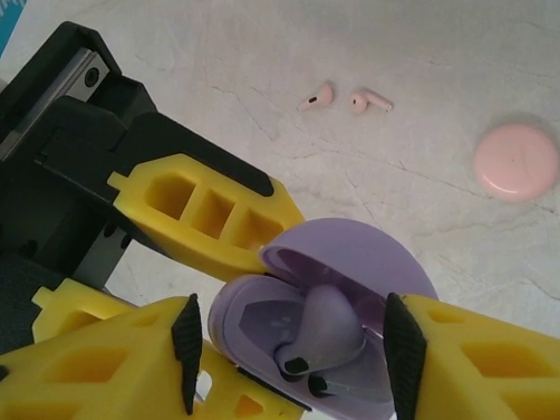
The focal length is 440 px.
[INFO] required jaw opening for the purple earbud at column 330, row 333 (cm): 1.4
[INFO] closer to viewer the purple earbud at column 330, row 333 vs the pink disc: purple earbud
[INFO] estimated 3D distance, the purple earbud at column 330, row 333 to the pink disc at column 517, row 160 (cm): 22.4
